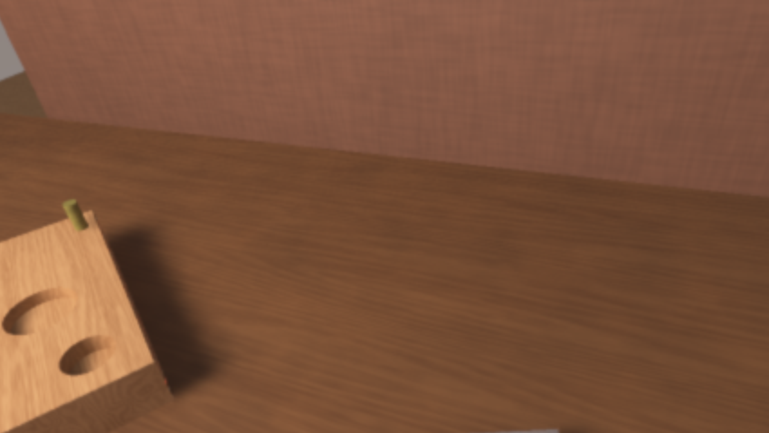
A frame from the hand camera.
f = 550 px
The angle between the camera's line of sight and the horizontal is 32°.
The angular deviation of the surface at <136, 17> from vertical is 0°.
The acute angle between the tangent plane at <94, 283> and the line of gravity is 90°.
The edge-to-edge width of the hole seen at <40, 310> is 2 inches.
